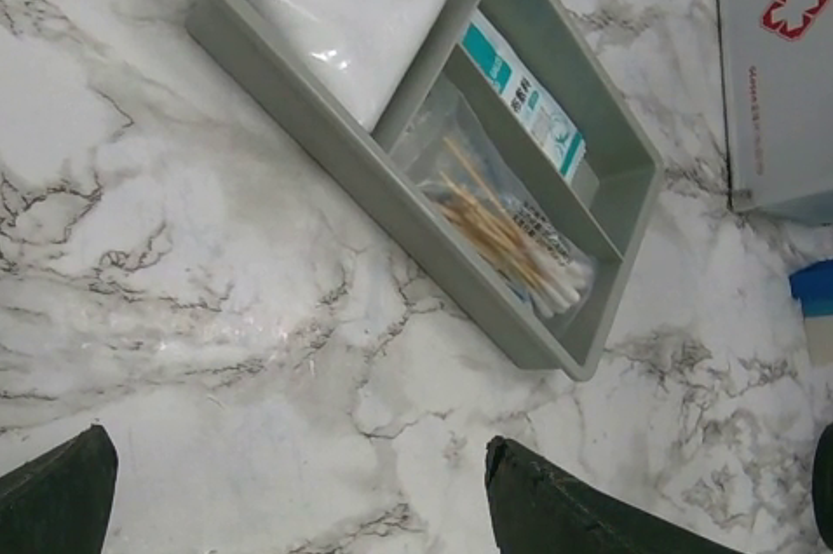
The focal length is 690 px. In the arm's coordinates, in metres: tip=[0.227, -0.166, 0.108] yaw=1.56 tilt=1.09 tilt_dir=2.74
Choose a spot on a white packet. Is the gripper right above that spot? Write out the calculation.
White packet: pixel (354, 6)
Going straight down, the gripper lands at: (134, 447)
Offset right in the picture ~ 0.063 m
Offset up in the picture ~ 0.158 m
Picture right, in the arm's axes = (cos(yaw), sin(yaw)) = (cos(1.56), sin(1.56)) = (0.011, 1.000)
Picture up, in the arm's axes = (-sin(yaw), cos(yaw)) = (-1.000, 0.011)
Move = offset right * picture right + offset up * picture up = 0.063 * (0.011, 1.000) + 0.158 * (-1.000, 0.011) = (-0.157, 0.065) m
Target = tip + move = (0.227, -0.166) + (-0.157, 0.065) = (0.070, -0.101) m
Length of the move = sqrt((-0.157)**2 + 0.065**2) = 0.170 m
Lined up (within 0.02 m)? 0.170 >= 0.02, so no
